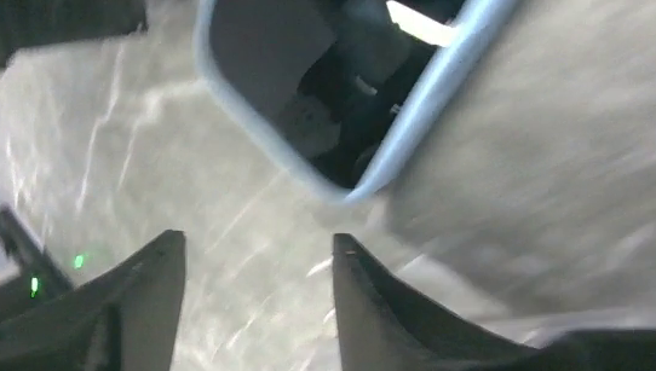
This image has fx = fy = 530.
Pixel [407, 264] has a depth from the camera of 159 millimeters.
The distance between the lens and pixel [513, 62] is 114 millimeters.
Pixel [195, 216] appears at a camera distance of 236 millimeters.
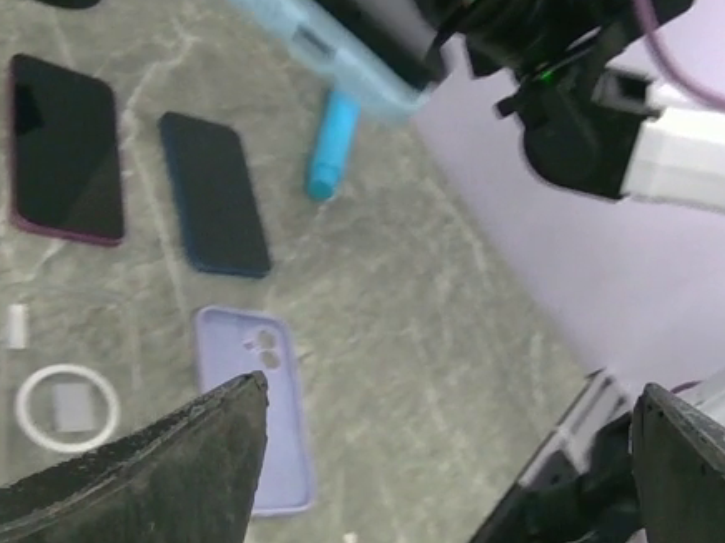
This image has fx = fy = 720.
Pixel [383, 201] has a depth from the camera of 759 millimeters.
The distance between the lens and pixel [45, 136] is 534 millimeters.
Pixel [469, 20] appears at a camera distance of 349 millimeters.
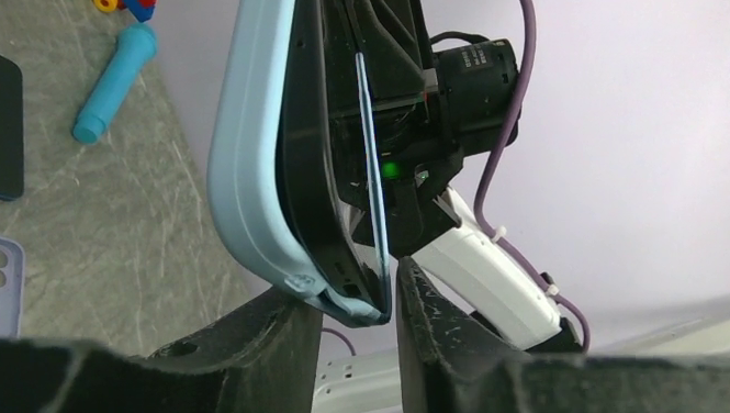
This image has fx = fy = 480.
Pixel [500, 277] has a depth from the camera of 399 millimeters.
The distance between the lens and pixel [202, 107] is 793 millimeters.
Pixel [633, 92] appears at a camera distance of 738 millimeters.
